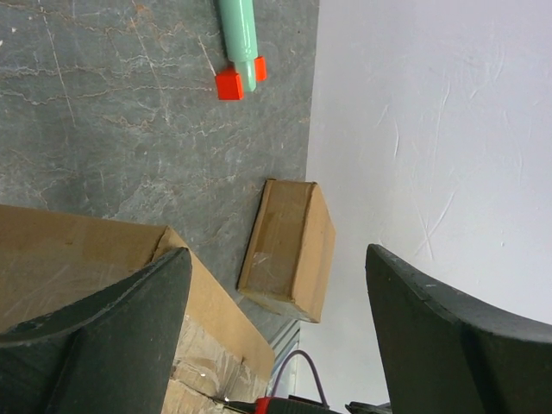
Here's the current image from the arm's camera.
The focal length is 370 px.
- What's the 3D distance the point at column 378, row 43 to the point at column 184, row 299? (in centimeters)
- approx. 69.0 cm
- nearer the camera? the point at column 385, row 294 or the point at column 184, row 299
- the point at column 385, row 294
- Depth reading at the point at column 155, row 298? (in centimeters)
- approx. 11.0 cm
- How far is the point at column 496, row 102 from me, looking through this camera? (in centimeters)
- approx. 64.0 cm
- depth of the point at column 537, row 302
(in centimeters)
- approx. 64.3 cm
